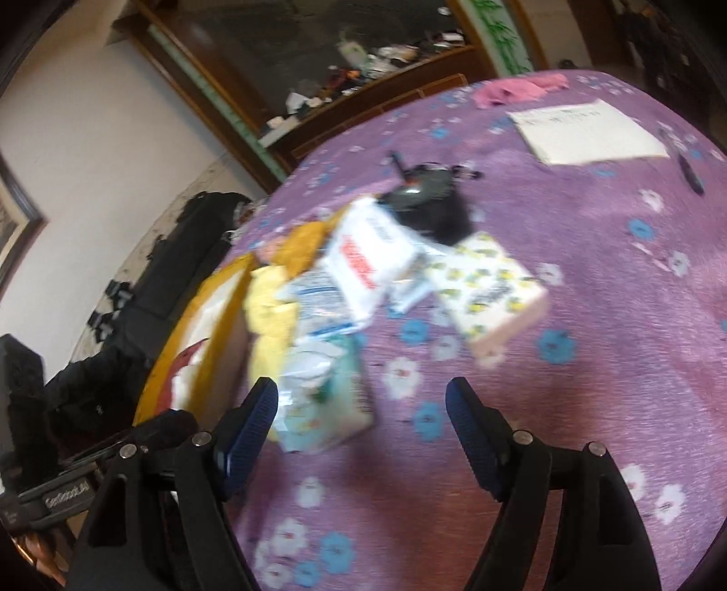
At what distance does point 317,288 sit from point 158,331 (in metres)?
1.16

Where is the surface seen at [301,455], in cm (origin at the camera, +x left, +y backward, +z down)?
(4.1, -16.8, 10.2)

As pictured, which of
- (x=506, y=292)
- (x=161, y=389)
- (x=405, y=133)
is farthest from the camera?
(x=405, y=133)

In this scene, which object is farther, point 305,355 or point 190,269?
point 190,269

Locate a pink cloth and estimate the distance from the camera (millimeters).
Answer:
[518,91], 320 millimeters

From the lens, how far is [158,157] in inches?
46.94

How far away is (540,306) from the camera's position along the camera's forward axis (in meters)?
0.13

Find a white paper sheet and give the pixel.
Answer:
(586, 129)

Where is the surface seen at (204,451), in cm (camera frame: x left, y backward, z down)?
(4.5, -6.3, 4.2)

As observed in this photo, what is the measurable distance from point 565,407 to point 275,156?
171.8 cm

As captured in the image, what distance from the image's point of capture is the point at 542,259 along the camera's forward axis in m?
0.16

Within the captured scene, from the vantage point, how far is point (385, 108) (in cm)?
100.9

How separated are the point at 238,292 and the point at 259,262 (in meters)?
0.07

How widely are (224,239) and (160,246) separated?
38.3 centimetres

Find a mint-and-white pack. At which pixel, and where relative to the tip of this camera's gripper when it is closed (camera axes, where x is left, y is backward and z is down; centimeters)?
(317, 400), offset (3.0, -4.6, 2.5)

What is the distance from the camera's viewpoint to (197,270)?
118.8 cm

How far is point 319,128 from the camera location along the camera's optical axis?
118.2 cm

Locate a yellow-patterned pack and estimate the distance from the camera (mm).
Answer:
(491,291), 147 mm

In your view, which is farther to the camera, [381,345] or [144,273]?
[144,273]

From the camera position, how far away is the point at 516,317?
0.438ft

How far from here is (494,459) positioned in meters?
0.07
